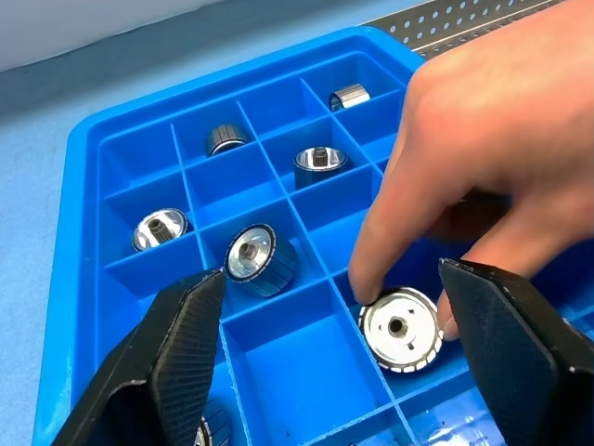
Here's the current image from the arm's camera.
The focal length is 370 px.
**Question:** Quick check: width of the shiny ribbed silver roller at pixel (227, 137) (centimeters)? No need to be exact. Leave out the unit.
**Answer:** 3

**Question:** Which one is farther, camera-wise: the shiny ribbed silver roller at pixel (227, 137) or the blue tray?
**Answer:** shiny ribbed silver roller

